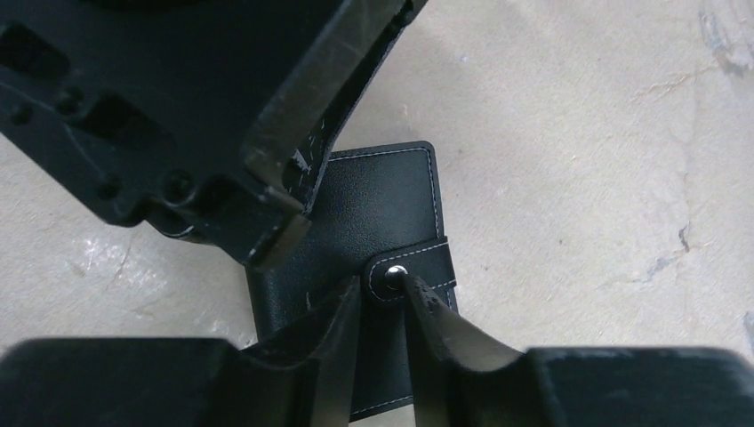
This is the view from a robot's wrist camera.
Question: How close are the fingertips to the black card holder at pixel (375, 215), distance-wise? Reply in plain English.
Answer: The distance from the fingertips to the black card holder is 0.028 m.

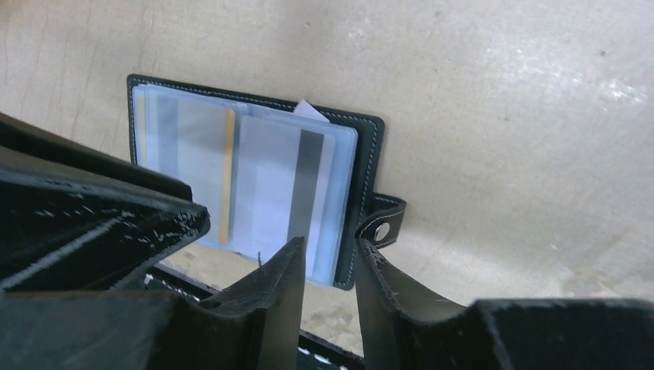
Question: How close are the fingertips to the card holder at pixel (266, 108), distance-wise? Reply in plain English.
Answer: The distance from the fingertips to the card holder is 0.082 m.

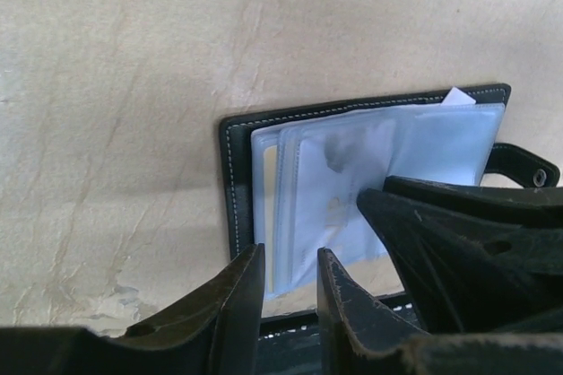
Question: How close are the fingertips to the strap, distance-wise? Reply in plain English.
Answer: The distance from the fingertips to the strap is 0.167 m.

